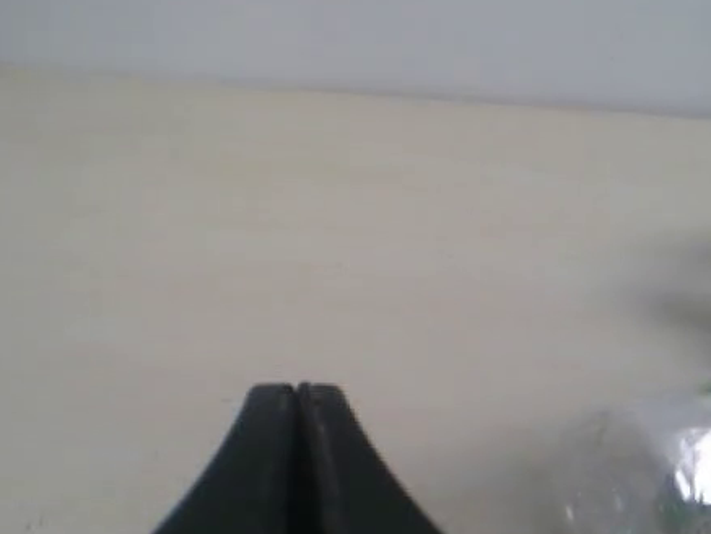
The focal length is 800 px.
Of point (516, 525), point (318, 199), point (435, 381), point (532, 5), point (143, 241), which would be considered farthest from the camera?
point (532, 5)

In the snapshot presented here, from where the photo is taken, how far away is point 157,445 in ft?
1.162

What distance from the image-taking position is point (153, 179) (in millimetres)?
544

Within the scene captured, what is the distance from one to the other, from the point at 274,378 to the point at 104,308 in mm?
106

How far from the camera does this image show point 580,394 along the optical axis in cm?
40.4

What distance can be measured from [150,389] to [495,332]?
0.600 feet

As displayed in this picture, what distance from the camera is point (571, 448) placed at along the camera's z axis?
1.233 feet

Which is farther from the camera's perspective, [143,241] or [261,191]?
[261,191]

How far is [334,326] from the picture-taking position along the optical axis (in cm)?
43.2

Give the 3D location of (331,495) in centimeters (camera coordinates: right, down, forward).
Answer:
(-0.3, 2.4, 8.6)

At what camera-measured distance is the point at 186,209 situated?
51.6 cm

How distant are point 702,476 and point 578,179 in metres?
0.342

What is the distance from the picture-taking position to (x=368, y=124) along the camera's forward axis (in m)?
0.644

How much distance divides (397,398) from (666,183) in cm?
31.2

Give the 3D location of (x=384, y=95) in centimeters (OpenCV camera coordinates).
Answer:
(2.6, -15.0, 69.9)

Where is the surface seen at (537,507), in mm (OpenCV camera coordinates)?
(75, 99, 347)

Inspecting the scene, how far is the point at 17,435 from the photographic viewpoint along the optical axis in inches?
13.85

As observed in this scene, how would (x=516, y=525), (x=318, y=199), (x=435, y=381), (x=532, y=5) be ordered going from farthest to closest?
(x=532, y=5)
(x=318, y=199)
(x=435, y=381)
(x=516, y=525)

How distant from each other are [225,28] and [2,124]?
206 millimetres

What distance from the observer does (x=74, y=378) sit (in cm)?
38.3

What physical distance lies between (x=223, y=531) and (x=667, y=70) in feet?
2.330

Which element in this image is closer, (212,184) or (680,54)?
(212,184)
